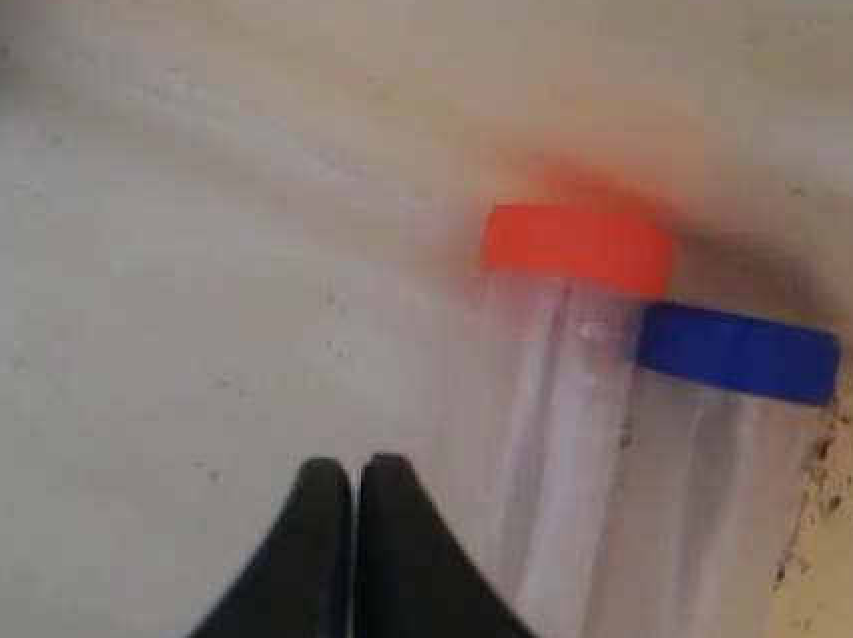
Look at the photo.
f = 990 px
Not the length, the width: how wide is the blue cap at (x=737, y=354)? Measure in meters. Just the number.
0.014

For this image, determine the depth of the orange-red cap at (x=577, y=245). Measure in meters. Just the number.
0.178

At what distance from the camera does the blue cap at (x=737, y=354) appear? Measure in meters. Just the number.
0.175

